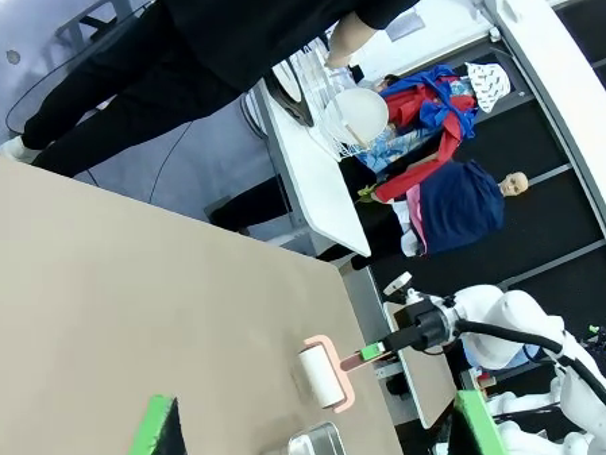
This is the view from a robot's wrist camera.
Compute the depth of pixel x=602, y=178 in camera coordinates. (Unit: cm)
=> 265.0 cm
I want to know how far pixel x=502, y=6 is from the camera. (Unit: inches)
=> 122.0 in
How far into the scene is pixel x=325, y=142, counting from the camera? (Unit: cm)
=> 177.6 cm
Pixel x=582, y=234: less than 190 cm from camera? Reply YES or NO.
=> NO
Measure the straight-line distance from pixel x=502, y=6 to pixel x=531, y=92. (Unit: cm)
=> 69.8 cm
